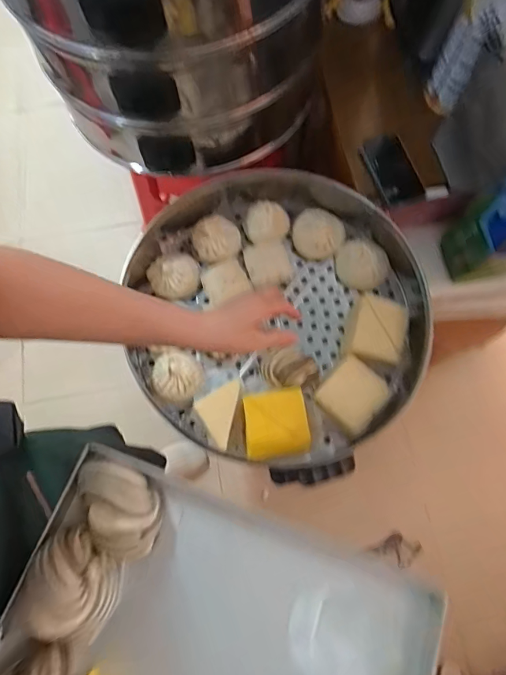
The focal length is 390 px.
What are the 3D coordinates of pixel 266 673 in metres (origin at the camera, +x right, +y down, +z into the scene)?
(0.012, 0.306, 0.357)

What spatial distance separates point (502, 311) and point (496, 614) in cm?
91.2

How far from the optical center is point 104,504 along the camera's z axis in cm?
35.3

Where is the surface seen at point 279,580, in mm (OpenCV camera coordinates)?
(25, 231, 373)

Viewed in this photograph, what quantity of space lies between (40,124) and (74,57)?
1.32 meters

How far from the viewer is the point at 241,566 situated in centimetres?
38.7

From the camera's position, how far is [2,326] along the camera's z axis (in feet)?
1.11

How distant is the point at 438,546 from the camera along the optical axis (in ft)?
4.46

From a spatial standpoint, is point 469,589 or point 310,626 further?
point 469,589

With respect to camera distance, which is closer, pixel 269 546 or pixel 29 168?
pixel 269 546

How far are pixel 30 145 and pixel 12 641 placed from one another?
189.0cm

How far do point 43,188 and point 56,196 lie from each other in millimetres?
63

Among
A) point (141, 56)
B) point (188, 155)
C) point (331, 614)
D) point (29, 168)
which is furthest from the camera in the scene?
point (29, 168)

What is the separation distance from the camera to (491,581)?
1222mm

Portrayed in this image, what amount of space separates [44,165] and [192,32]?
156.1cm

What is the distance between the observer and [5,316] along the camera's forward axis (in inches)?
13.23

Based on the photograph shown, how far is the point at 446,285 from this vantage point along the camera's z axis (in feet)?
2.56

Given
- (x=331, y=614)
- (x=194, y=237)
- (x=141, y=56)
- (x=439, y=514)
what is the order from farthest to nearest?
(x=439, y=514) > (x=194, y=237) > (x=141, y=56) > (x=331, y=614)

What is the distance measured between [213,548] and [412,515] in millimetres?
1343

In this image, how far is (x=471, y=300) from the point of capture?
0.82m

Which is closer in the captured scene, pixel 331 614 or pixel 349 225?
pixel 331 614

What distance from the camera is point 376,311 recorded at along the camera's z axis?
694 millimetres

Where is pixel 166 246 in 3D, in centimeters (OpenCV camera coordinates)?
(-17.1, -17.9, 77.2)
